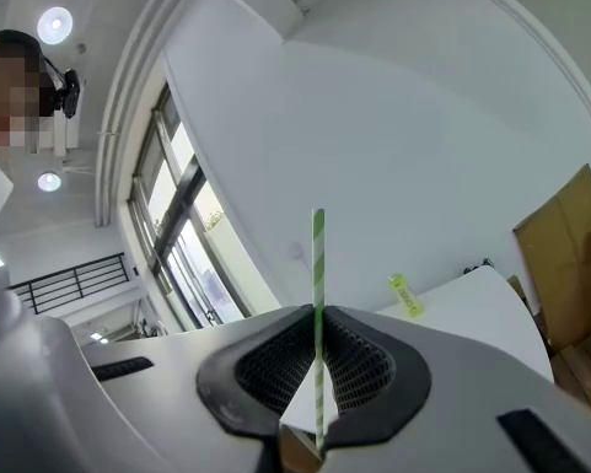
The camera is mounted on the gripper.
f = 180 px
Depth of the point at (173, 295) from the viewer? About 330.2 centimetres.
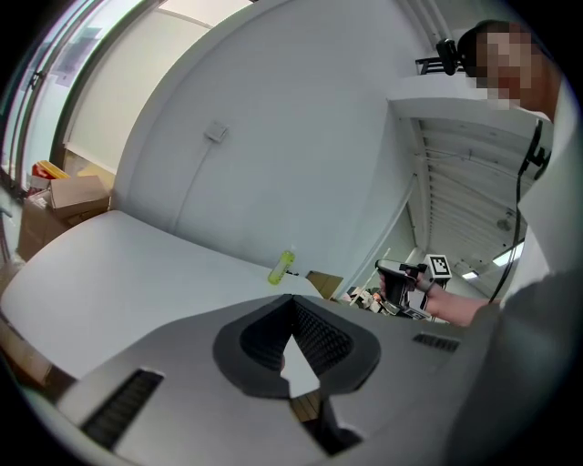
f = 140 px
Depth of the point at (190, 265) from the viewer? About 44.3 centimetres.
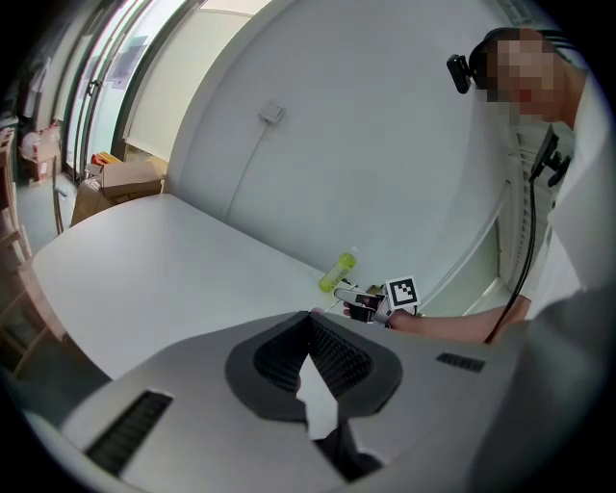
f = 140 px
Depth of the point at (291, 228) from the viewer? About 71.7 centimetres.
